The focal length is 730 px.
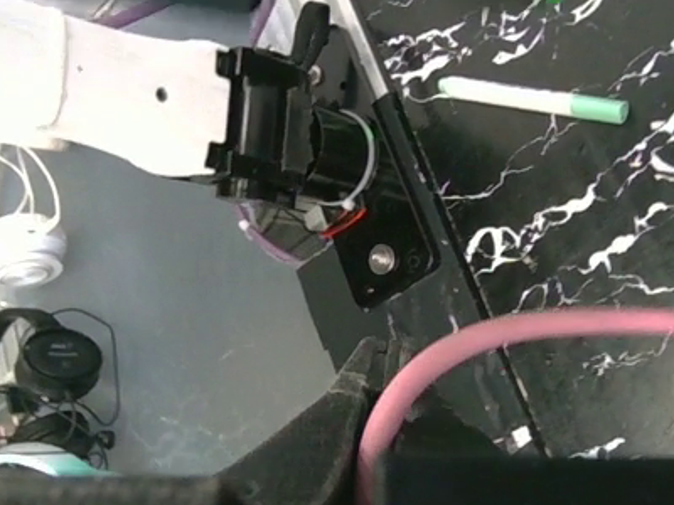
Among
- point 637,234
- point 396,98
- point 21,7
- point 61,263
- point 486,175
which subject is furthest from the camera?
point 61,263

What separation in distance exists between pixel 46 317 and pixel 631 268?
0.548 metres

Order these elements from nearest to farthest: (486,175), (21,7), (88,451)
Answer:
(21,7), (486,175), (88,451)

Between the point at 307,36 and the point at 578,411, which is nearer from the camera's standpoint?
the point at 578,411

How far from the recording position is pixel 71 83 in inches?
13.14

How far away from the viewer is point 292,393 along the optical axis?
0.537 m

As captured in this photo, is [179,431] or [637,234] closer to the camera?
[637,234]

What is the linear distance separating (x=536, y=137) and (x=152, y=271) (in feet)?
1.230

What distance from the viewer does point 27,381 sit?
671 millimetres

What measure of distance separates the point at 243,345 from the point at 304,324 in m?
0.066

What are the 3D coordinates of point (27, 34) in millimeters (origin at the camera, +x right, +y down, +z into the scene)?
(-126, -90, 320)

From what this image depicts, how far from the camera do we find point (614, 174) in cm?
38.9

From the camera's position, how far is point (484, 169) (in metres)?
0.444

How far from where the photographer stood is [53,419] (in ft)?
2.203

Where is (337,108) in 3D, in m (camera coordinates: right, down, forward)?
(0.002, -0.101, 0.517)

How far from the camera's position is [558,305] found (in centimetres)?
40.4

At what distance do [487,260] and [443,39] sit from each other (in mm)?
148

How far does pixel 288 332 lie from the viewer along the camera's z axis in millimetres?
543

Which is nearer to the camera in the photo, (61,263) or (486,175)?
(486,175)

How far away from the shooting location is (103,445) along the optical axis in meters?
0.679

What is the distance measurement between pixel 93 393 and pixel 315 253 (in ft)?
0.961

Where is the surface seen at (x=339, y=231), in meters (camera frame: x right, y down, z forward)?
(0.003, -0.014, 0.511)

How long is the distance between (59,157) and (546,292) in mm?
551
